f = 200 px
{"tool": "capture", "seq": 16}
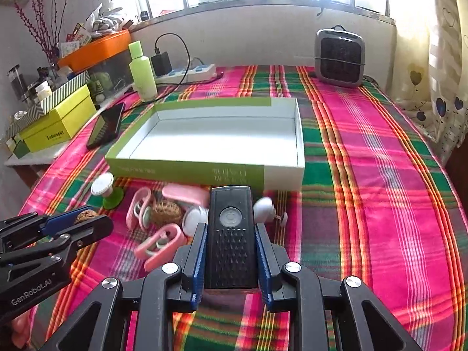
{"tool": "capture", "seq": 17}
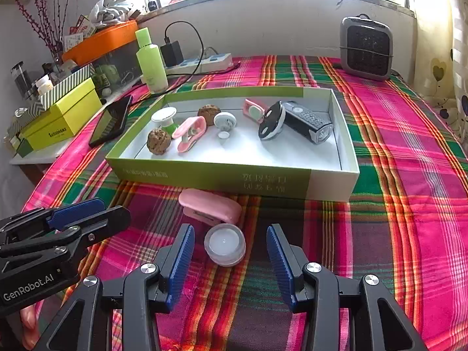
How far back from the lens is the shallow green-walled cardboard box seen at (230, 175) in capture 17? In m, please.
0.157 metres.
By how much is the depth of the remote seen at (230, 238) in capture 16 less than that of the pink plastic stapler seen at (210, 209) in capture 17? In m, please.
0.037 metres.
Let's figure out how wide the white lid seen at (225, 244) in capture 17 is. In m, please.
0.027 metres.
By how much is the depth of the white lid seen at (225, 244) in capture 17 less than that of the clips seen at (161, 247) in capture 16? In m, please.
0.034 metres.
